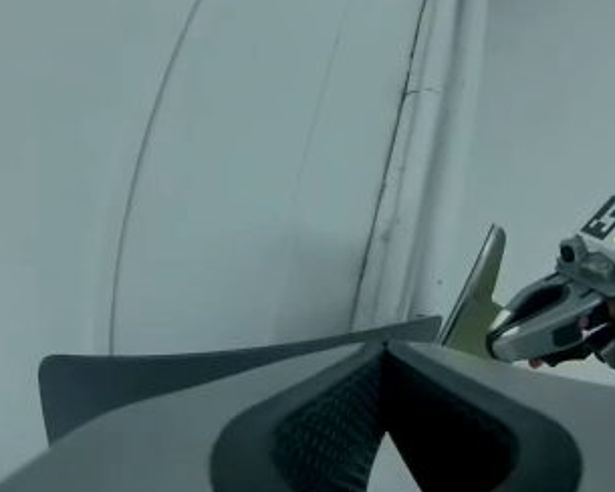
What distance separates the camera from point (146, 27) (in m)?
0.346

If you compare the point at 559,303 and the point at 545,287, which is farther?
the point at 545,287

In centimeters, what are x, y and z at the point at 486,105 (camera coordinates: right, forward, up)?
(64.4, 90.7, 51.2)

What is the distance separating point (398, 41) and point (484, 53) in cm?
59.2

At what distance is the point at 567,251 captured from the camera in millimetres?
224

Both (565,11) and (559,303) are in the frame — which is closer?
(559,303)

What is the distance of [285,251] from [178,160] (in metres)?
0.249

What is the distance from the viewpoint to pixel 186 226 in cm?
46.4

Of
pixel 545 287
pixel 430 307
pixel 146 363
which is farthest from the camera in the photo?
pixel 430 307

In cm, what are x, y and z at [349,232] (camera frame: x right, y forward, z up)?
(9.4, 68.0, 2.9)

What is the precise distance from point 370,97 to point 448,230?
0.419 m

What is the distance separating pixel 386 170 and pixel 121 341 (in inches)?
24.76

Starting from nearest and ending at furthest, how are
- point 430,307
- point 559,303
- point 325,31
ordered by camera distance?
point 559,303 < point 325,31 < point 430,307

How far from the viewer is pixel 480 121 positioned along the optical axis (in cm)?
92.2

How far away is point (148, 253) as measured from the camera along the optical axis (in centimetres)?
43.8

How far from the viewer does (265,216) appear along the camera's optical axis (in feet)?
1.780

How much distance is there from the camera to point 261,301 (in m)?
0.577

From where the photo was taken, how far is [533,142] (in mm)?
797

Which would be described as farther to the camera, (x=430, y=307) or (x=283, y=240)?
(x=430, y=307)

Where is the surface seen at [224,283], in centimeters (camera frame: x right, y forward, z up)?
(-13.8, 52.4, -6.3)

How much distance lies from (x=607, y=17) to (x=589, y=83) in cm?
32.5

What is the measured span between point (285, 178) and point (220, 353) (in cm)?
30.5

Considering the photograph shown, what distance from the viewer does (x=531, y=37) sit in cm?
78.2
